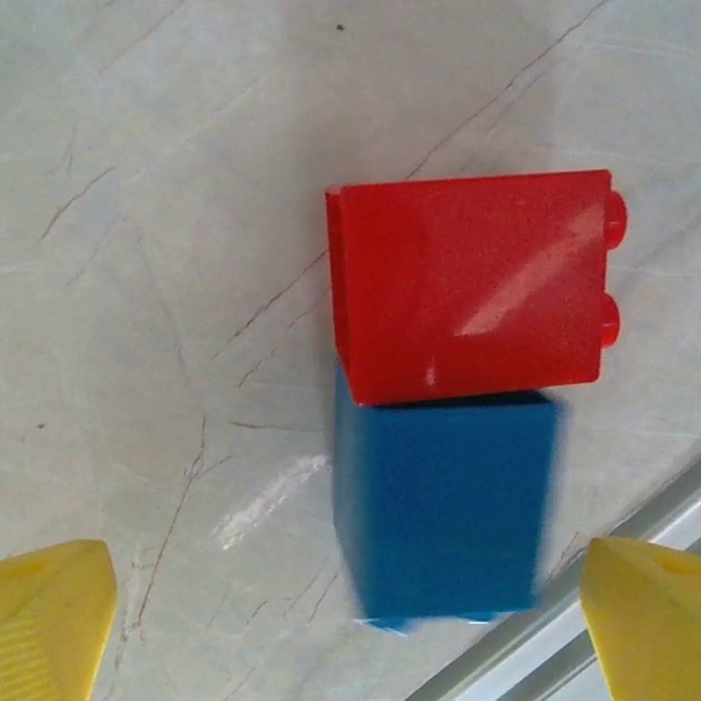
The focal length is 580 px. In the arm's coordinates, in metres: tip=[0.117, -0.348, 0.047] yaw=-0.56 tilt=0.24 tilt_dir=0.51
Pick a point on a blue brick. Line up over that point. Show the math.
Blue brick: at (446, 504)
Where the gripper would land: (346, 569)
Gap right in the picture ≈ 0.016 m
Gap up in the picture ≈ 0.012 m
Picture right, in the arm's axes = (cos(yaw), sin(yaw)) = (cos(-0.56), sin(-0.56)) = (0.847, -0.531)
Picture up, in the arm's axes = (-sin(yaw), cos(yaw)) = (0.531, 0.847)
Move = gap right × picture right + gap up × picture up = 0.016 × (0.847, -0.531) + 0.012 × (0.531, 0.847) = (0.020, 0.002) m
Goal = tip + move = (0.117, -0.348) + (0.020, 0.002) = (0.137, -0.346) m
Distance to move = √(0.020² + 0.002²) = 0.02010 m
Lined up before moving (within 0.02 m)? 0.02010 ≥ 0.02, so no
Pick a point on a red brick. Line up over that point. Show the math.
Red brick: at (468, 285)
Where the gripper would land: (346, 569)
Gap right in the picture ≈ 0.017 m
Gap up in the picture ≈ 0.046 m
Picture right, in the arm's axes = (cos(yaw), sin(yaw)) = (cos(-0.56), sin(-0.56)) = (0.847, -0.531)
Picture up, in the arm's axes = (-sin(yaw), cos(yaw)) = (0.531, 0.847)
Move = gap right × picture right + gap up × picture up = 0.017 × (0.847, -0.531) + 0.046 × (0.531, 0.847) = (0.039, 0.030) m
Goal = tip + move = (0.117, -0.348) + (0.039, 0.030) = (0.156, -0.318) m
Distance to move = √(0.039² + 0.030²) = 0.049 m
Lined up before moving (within 0.02 m)? 0.049 ≥ 0.02, so no
